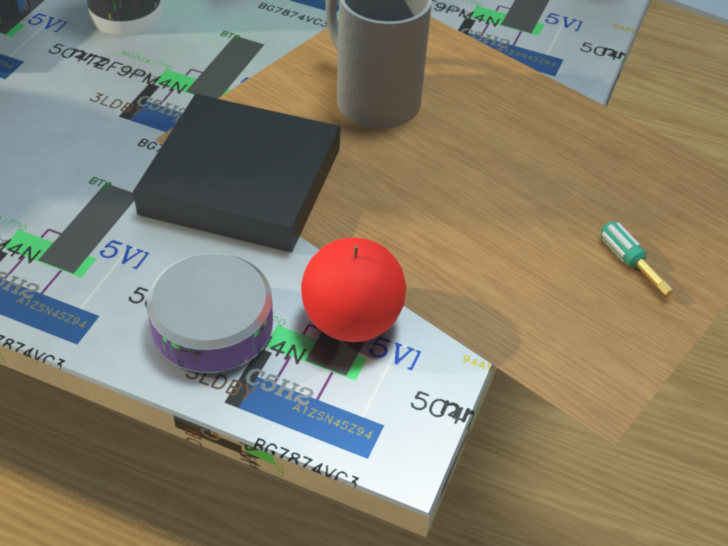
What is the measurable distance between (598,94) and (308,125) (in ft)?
0.890

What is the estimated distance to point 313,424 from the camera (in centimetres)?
66.7

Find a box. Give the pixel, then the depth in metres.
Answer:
[239, 172], 0.782 metres

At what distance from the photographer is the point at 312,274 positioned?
68.0cm

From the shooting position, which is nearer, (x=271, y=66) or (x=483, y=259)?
(x=483, y=259)

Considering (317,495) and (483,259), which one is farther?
(317,495)

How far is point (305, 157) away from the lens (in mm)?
796

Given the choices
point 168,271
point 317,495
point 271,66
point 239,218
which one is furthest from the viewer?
point 317,495

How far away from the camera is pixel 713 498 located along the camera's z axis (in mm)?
1324

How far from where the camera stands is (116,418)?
1.368 metres

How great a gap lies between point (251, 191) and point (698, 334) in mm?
345

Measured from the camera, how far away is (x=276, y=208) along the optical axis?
75.8 centimetres

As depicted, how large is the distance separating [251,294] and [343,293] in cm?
6.8

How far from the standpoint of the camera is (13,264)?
74.7cm

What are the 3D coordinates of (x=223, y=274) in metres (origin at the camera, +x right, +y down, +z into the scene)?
(-0.097, 0.001, 0.703)

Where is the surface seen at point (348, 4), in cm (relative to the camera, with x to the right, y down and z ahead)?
(-1.3, -22.1, 83.5)

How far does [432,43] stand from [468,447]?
615mm

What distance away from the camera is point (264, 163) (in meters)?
0.790
